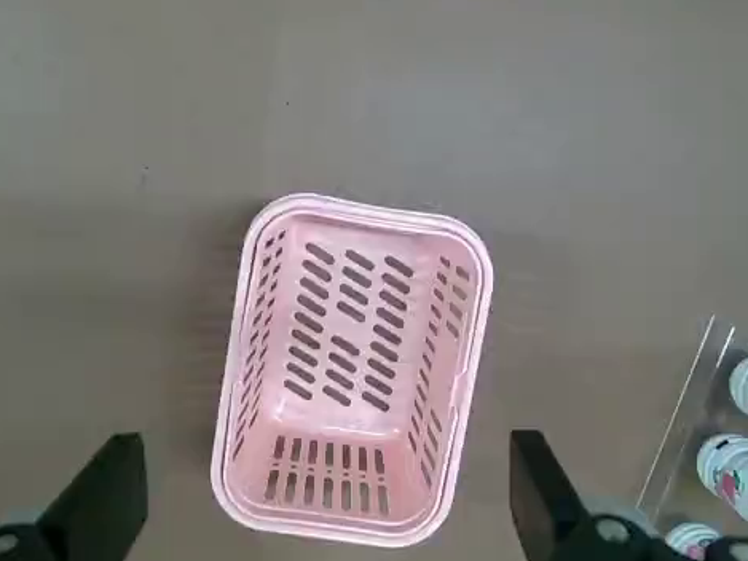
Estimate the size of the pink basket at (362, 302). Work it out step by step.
Real span ≈ 27.8 cm
Edge pixels: (323, 538), (377, 208)
Span in the image = √((377 - 323)² + (538 - 208)²) = 334 px
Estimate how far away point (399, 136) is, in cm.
63.1
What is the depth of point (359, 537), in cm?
50.8
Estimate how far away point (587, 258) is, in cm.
65.1
